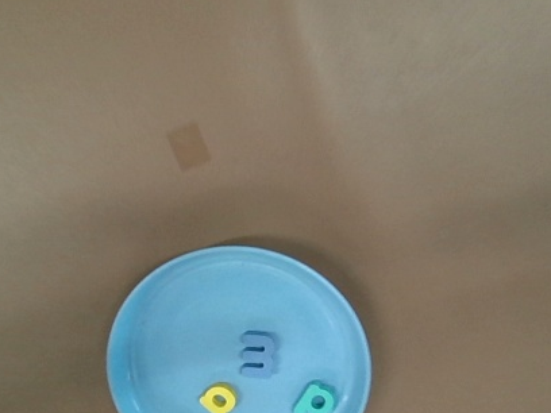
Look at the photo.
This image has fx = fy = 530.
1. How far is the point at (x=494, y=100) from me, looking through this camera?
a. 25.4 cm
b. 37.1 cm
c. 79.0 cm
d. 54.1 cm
b.
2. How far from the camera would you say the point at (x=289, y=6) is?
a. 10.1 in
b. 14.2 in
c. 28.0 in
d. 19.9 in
b.
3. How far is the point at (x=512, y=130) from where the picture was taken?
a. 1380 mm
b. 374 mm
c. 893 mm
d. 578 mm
b.
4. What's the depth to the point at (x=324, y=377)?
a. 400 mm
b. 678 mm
a.
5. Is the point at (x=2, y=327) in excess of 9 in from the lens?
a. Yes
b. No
a.
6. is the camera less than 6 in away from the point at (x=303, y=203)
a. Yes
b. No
b.
